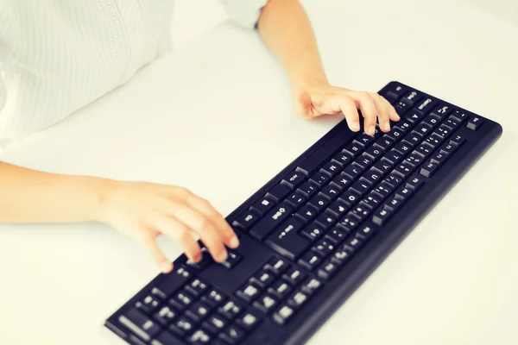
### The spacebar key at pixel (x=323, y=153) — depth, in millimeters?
1074 millimeters.

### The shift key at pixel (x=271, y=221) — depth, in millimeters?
992 millimeters.

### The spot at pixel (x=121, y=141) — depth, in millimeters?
1132 millimeters.

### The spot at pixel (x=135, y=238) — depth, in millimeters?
990 millimeters.

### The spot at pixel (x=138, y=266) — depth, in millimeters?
983 millimeters.

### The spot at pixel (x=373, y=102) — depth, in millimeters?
1124 millimeters.

